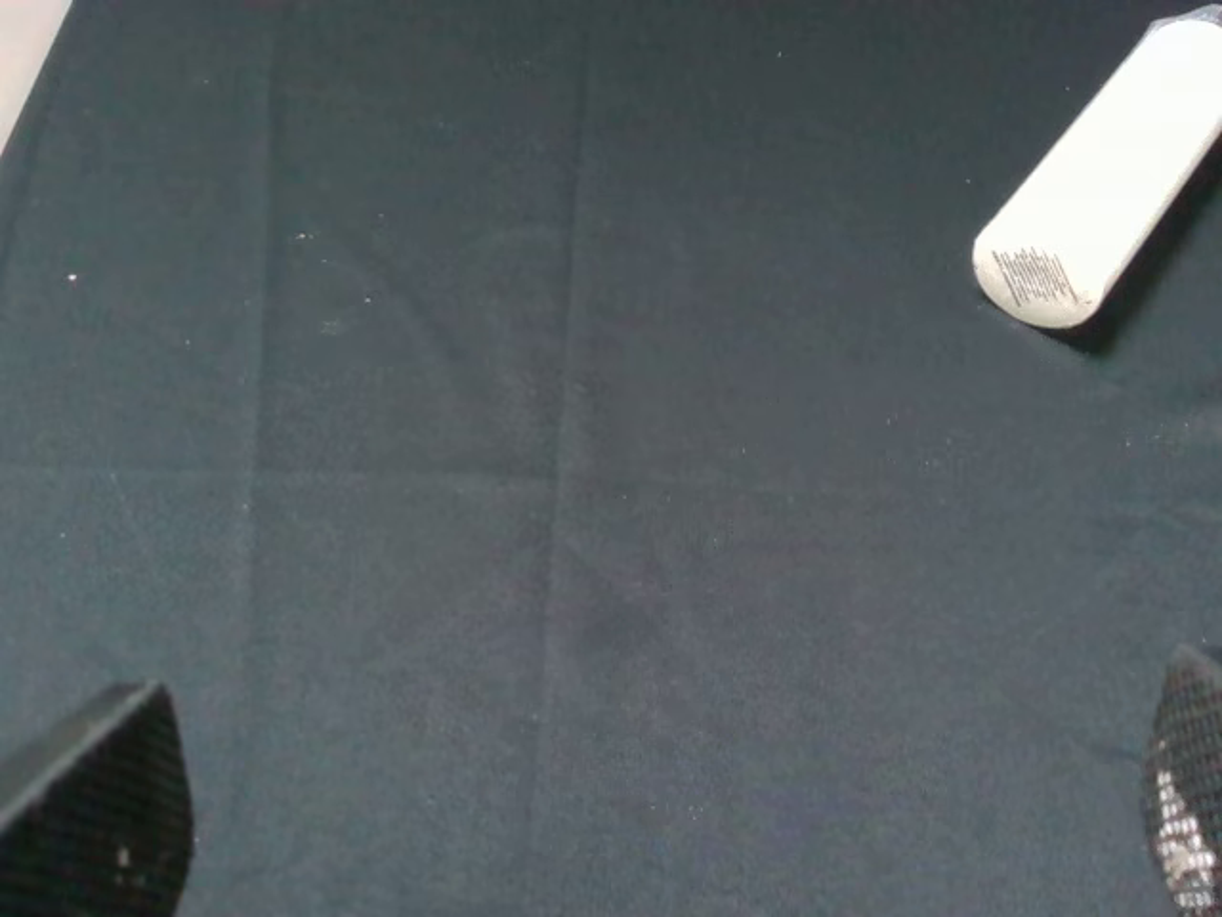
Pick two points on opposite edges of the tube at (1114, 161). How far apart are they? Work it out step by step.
True size: about 4.8 cm
Edge pixels: (1072, 126), (1169, 206)
Size in the image = sqrt((1169 - 1072)^2 + (206 - 126)^2) = 126 px
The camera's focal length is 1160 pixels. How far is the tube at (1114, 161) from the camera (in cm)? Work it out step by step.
Distance from the camera = focal length * true size / size in the image = 1160 * 4.8 / 126 = 44.2 cm
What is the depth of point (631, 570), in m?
0.388
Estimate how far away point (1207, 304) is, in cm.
46.0
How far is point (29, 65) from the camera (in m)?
0.500
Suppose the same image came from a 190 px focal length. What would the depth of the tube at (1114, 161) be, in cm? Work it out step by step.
Distance from the camera = focal length * true size / size in the image = 190 * 4.8 / 126 = 7.2 cm
